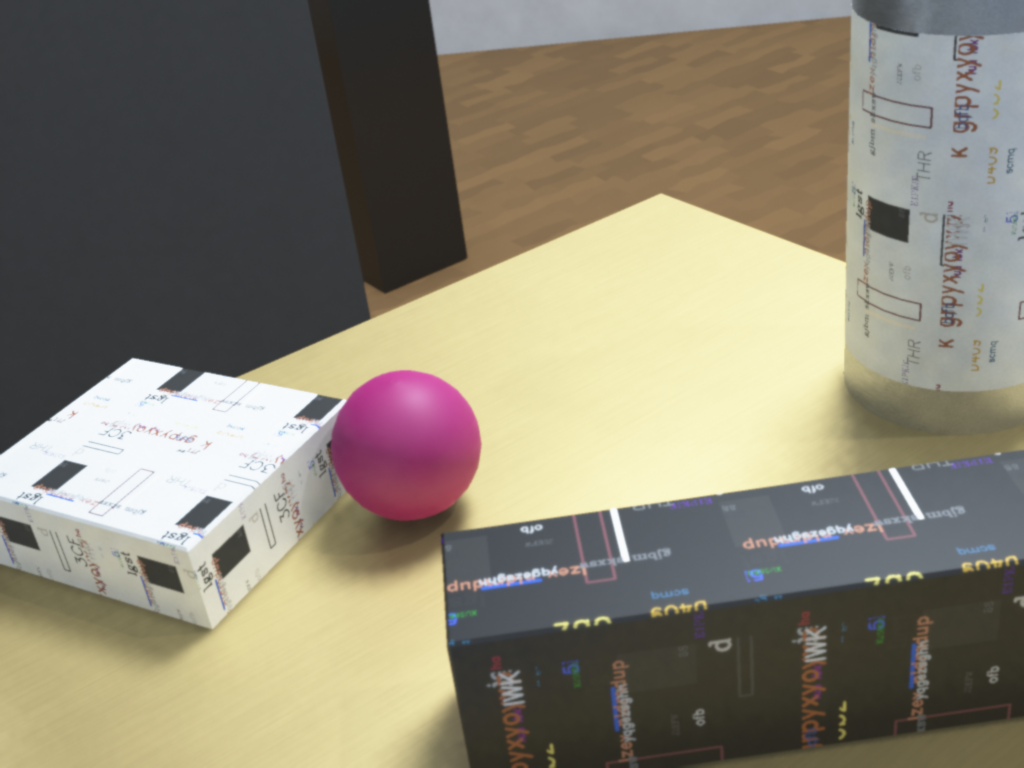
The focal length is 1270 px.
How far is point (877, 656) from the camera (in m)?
0.268
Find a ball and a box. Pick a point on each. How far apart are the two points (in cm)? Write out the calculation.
Ball: pixel (406, 445), depth: about 34.3 cm
Box: pixel (169, 488), depth: about 34.8 cm
Offset in the image plane: about 6.6 cm
Depth offset = 34.8 - 34.3 = 0.5 cm
Total distance = sqrt(offset in the image plane^2 + depth offset^2) = sqrt(6.6^2 + 0.5^2) = 6.6 cm
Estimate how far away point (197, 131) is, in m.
0.758
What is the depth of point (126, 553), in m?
0.338
